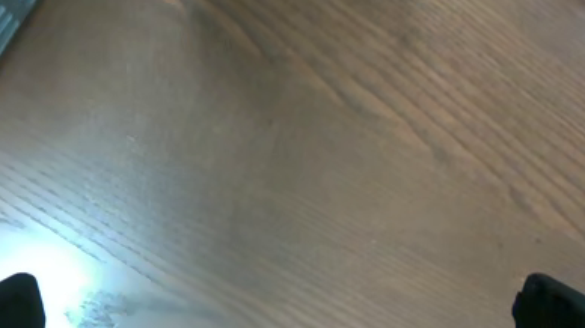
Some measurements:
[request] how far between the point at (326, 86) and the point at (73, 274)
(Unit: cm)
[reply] 22.7
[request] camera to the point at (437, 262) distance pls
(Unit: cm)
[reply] 41.1
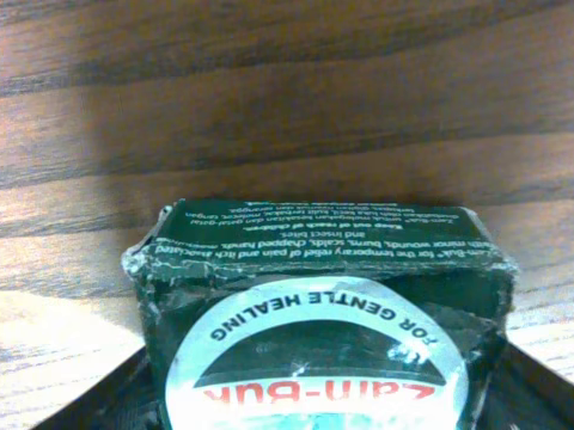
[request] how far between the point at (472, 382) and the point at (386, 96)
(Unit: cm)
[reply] 5.4
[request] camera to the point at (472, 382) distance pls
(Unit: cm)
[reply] 6.6
